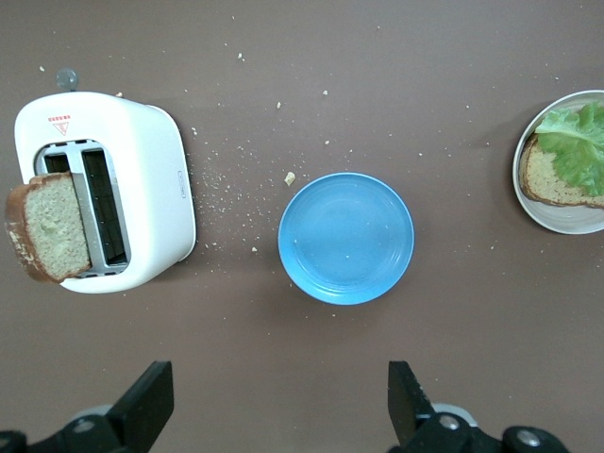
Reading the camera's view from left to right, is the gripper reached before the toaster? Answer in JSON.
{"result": "no"}
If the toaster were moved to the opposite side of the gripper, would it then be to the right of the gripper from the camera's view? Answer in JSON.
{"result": "yes"}
